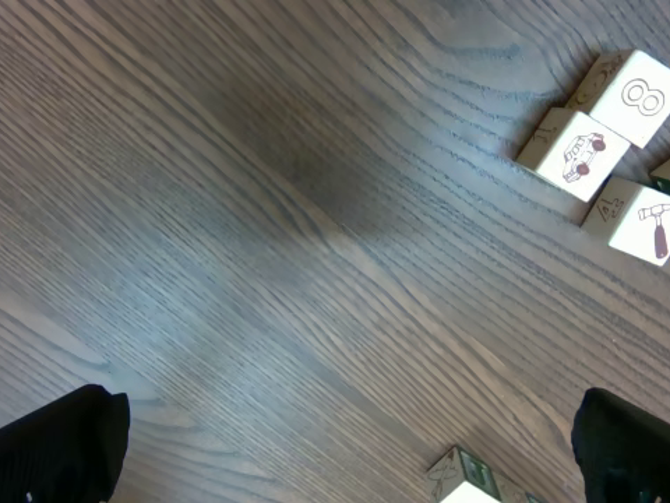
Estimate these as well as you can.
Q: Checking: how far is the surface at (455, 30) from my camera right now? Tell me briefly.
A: 21.1 cm.
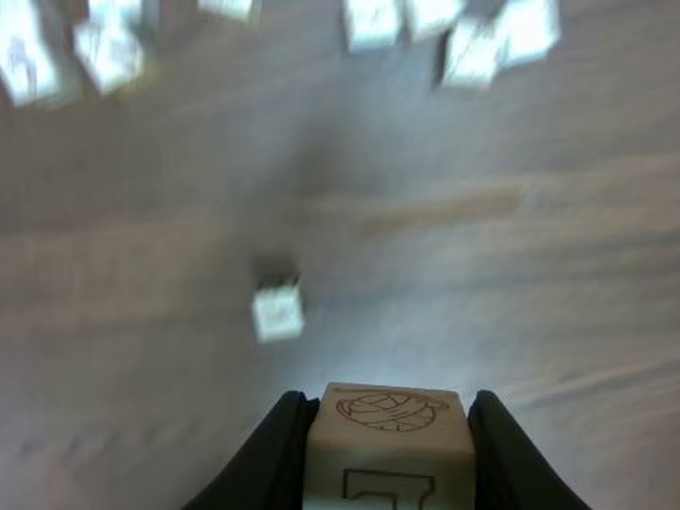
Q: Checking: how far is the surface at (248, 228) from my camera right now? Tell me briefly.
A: 32.9 cm.
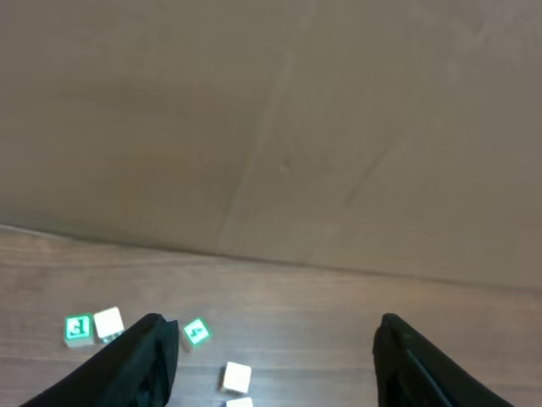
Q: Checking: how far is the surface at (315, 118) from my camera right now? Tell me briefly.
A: 35.6 cm.
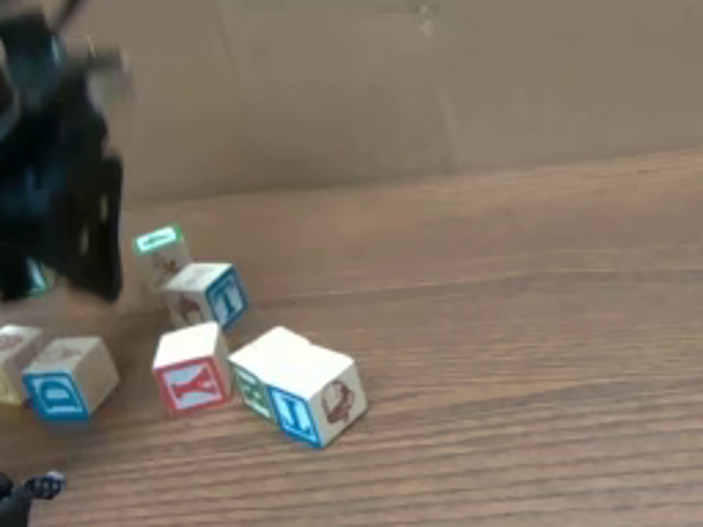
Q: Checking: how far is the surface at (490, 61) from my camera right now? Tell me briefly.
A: 60.1 cm.
